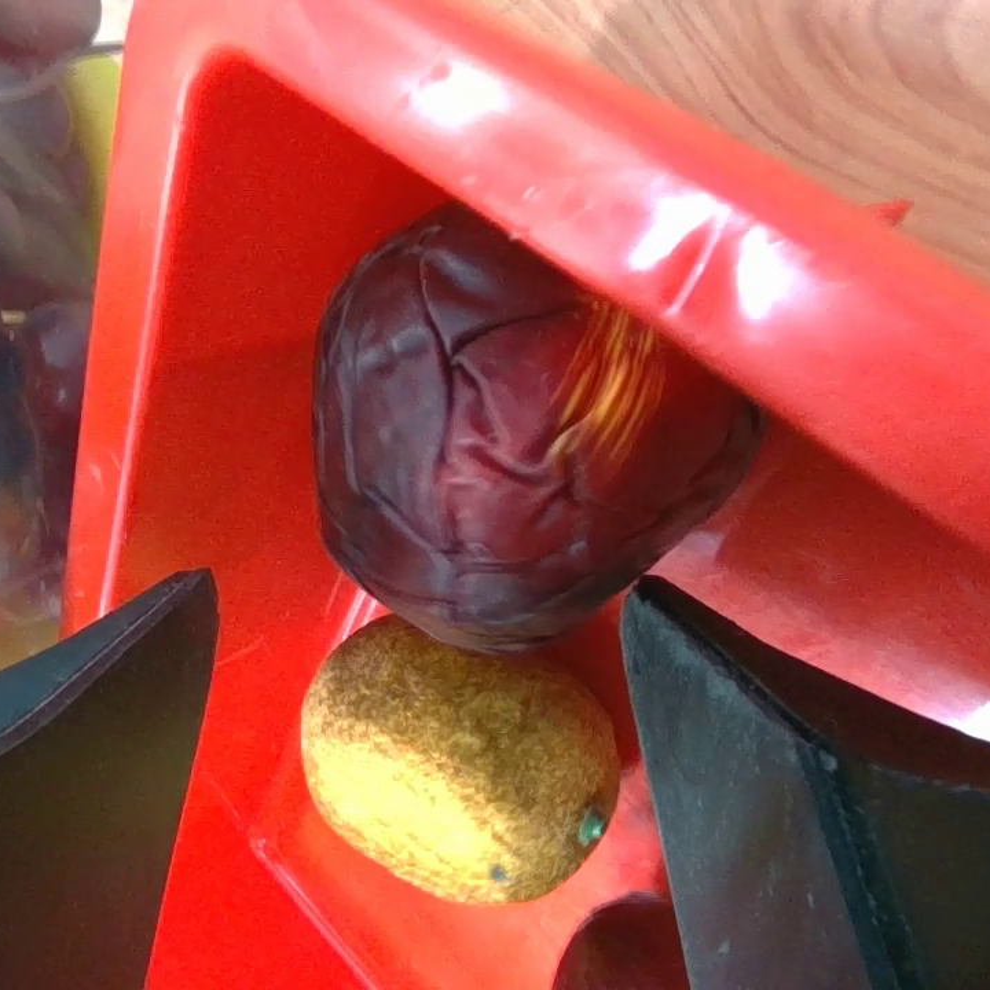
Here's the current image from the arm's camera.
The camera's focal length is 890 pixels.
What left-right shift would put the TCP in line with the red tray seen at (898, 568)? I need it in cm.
right 7.6 centimeters
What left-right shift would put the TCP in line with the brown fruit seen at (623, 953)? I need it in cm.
right 3.9 centimeters
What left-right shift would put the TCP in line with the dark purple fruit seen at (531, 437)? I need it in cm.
right 1.4 centimeters
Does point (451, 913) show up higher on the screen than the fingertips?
no
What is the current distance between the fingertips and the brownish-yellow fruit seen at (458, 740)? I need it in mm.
28 millimeters
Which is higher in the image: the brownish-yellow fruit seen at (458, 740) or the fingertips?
the fingertips
